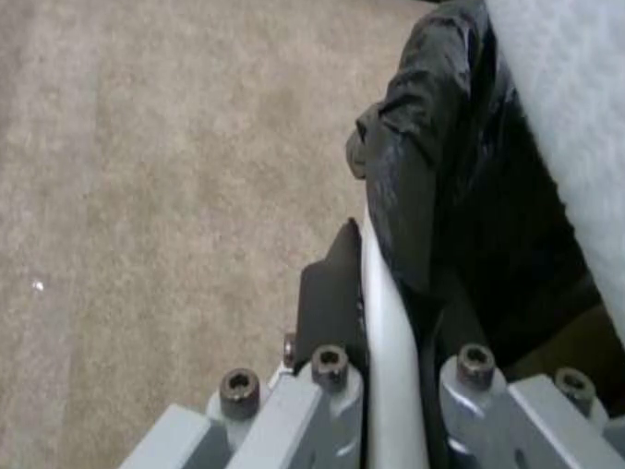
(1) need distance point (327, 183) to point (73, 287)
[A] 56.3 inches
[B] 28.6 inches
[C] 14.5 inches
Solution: C
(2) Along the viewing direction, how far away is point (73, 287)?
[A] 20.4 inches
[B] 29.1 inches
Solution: A
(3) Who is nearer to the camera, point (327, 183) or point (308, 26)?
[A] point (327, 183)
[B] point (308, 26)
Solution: A
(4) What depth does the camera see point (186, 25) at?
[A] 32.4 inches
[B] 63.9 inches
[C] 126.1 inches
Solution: A
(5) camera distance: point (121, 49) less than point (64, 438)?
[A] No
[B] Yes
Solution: A
